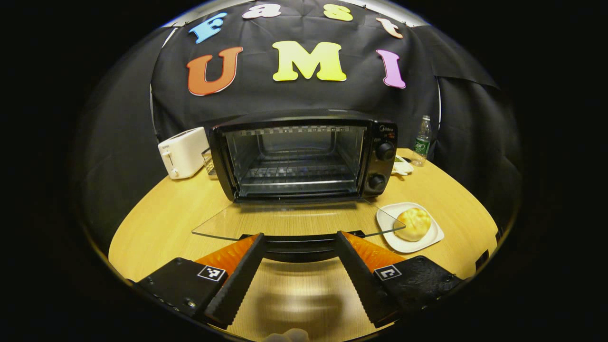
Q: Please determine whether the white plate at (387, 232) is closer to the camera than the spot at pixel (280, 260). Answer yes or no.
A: No.
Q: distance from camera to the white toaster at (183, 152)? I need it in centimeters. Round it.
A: Around 35 centimeters.
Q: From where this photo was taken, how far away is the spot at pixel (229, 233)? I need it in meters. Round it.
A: Around 0.24 meters.
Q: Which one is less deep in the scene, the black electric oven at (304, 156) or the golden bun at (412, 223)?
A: The golden bun.
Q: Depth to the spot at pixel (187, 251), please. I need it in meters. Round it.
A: Around 0.18 meters.
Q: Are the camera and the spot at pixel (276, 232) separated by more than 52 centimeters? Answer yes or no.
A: No.
